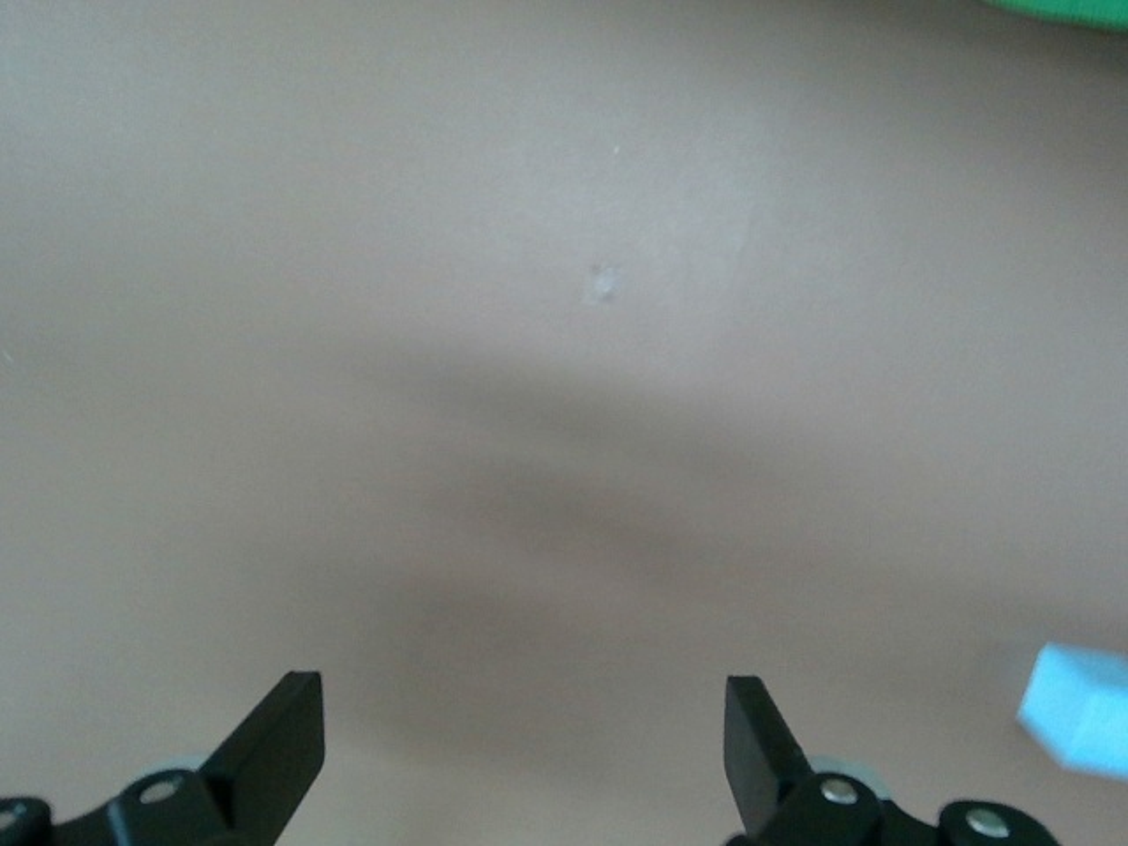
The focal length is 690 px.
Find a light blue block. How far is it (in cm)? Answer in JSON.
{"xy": [1076, 704], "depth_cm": 50.0}
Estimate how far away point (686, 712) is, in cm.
57.1
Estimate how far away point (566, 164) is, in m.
0.487
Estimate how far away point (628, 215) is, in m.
0.491
